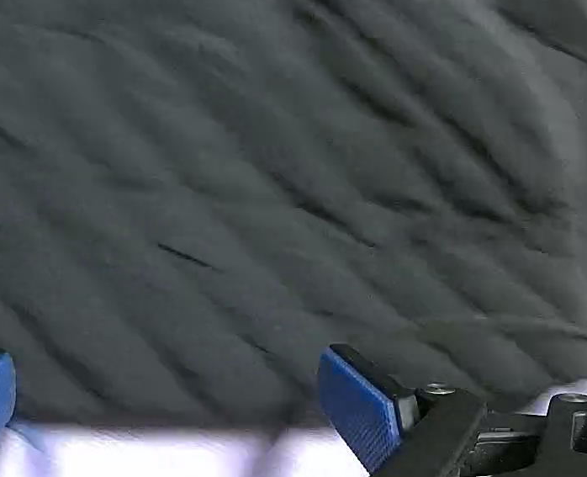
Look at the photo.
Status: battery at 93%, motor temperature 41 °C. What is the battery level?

The battery is at 93%.

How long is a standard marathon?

About 42.2 kilometres

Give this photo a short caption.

Gripper near dark creased fabric

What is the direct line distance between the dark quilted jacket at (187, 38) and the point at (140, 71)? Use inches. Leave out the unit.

1.0

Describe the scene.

A dark grey, wrinkled fabric with diagonal creases fills most of the view. Below it is a bright, whitish area. Parts of a black gripper with blue textured pads show along the bottom.

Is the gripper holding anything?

No, nothing can be seen held between its fingers.

